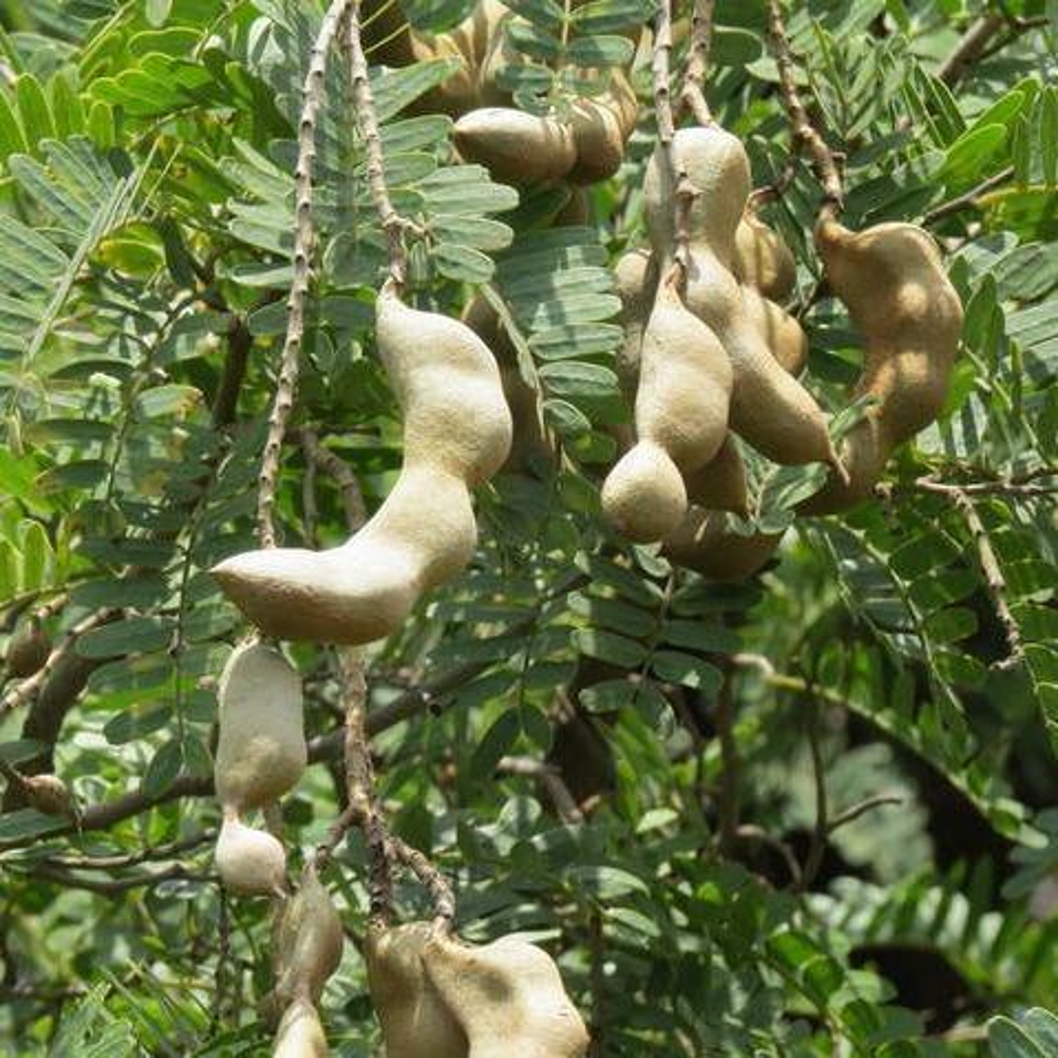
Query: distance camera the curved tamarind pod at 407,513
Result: 931 millimeters
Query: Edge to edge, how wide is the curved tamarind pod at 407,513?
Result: 24 millimeters
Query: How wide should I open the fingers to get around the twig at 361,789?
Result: 7 millimeters
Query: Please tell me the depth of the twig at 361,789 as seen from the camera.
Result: 924 millimeters
